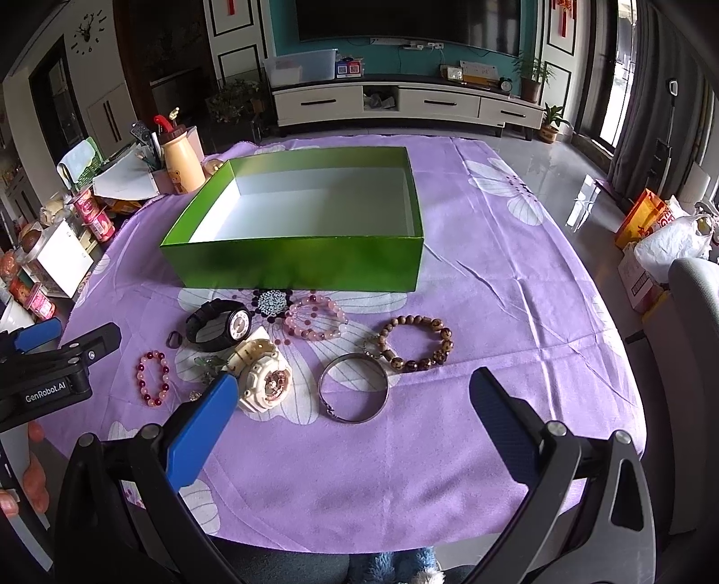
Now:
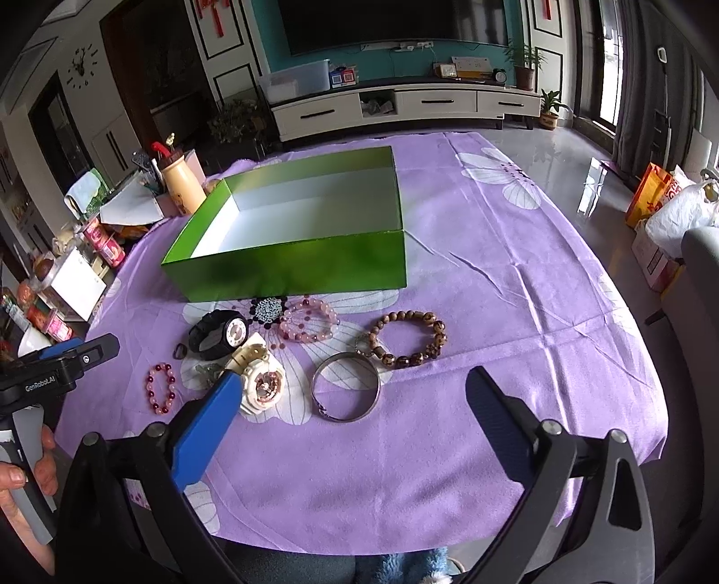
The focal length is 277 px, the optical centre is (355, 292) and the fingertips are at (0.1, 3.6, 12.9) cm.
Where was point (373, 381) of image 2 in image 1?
[381, 383]
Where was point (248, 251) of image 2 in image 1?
[254, 241]
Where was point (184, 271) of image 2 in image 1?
[182, 254]
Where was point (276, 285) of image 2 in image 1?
[280, 278]
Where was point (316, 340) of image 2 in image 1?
[323, 338]
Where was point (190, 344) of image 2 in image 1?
[187, 333]
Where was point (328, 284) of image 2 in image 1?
[335, 281]
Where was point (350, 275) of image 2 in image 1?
[359, 275]
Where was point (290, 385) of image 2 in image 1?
[295, 383]
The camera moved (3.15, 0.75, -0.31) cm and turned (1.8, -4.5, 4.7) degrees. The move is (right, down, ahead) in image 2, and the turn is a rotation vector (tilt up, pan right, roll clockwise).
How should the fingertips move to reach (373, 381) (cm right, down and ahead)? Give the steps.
Same point in image 1: (381, 383)
Lens distortion: small
Corrected for the turn = (381, 383) rotated by (-1.8, 4.5, -4.7) degrees = (411, 390)
Disparity in x = 411 - 373 = 38 px
Pixels from centre = 411 - 355 = 56 px
Depth = (focal length * move right - pixels from centre * move ahead) / disparity = (277 * 3.15 - 56 * (-0.31)) / 38 = (872.55 - (-17.36)) / 38 = 889.91 / 38 = 23.4 cm
Right of the camera: about 1.6 cm
Down from the camera: about 7.8 cm
Offset = (right, down, depth) - fingertips = (1.6, 7.8, 23.4) - (0.1, 3.6, 12.9) = (1.5, 4.2, 10.5) cm
Between the fingers? no
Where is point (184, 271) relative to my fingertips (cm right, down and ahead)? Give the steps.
Same point in image 1: (182, 254)
Lens distortion: too large to triangulate
Depth: about 27.6 cm
Right of the camera: about -19.8 cm
Down from the camera: about -2.5 cm
Offset = (right, down, depth) - fingertips = (-19.8, -2.5, 27.6) - (0.1, 3.6, 12.9) = (-19.9, -6.1, 14.7) cm
Between the fingers? no
